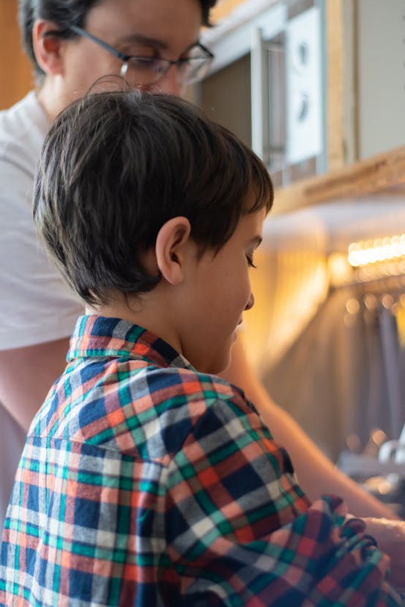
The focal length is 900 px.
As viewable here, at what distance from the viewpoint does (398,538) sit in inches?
36.0

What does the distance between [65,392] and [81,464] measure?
0.27 ft

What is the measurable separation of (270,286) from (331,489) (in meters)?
1.08

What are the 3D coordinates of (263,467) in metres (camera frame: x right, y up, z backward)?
(0.04, -0.12, -0.65)

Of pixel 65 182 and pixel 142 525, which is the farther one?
pixel 65 182

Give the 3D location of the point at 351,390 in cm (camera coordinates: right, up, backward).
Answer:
(36, -21, -214)

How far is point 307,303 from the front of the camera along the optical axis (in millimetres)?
2163

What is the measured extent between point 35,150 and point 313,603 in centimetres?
64

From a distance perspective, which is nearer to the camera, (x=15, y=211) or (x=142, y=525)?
(x=142, y=525)

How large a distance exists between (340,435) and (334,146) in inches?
37.5

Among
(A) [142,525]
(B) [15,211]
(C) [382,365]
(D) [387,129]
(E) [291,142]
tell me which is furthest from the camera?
(C) [382,365]

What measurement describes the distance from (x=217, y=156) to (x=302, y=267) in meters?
1.43

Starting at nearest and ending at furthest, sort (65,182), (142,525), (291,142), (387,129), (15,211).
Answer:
(142,525)
(65,182)
(15,211)
(387,129)
(291,142)

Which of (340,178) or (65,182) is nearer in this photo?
(65,182)

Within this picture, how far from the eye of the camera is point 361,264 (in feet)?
6.78

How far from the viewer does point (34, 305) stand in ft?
3.21

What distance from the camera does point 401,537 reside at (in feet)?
3.00

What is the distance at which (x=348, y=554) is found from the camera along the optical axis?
63 centimetres

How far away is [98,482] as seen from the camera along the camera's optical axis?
0.67 m

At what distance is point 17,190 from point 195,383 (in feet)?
1.44

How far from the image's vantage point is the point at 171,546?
0.64 m

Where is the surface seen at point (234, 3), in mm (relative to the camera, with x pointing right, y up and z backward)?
(62, 584, -1726)

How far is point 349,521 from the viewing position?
66cm
